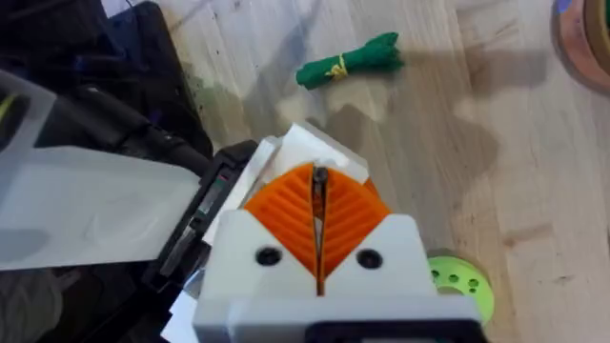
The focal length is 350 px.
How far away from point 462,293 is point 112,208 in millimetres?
335

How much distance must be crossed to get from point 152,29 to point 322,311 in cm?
38.8

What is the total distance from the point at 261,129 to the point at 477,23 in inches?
9.22

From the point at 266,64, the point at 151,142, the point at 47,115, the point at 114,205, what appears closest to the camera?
the point at 47,115

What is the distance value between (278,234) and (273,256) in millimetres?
14

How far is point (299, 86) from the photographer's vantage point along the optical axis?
0.37m

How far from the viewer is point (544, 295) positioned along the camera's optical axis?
356 millimetres

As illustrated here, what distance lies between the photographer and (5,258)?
0.14 m

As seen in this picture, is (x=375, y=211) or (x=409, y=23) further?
(x=409, y=23)

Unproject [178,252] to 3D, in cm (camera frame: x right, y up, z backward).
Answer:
(-7.9, -5.2, -21.2)

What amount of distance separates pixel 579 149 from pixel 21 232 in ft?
1.33

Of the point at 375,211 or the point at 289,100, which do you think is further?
the point at 289,100

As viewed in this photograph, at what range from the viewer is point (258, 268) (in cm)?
11.7

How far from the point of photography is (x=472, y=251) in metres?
0.36

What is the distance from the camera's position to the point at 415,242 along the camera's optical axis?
0.13 m

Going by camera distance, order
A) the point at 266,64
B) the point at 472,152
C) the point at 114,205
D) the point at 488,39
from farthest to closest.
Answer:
the point at 266,64 > the point at 472,152 > the point at 488,39 > the point at 114,205

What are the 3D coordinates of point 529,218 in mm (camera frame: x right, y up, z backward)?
(216, -51, -341)

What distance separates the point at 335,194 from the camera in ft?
0.53

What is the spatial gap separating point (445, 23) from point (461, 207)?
0.18 metres

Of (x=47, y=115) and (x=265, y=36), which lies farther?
(x=265, y=36)

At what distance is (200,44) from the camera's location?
38.5 centimetres

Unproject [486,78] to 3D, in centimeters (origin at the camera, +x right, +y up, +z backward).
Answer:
(16.3, 8.1, -32.0)

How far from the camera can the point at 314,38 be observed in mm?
352
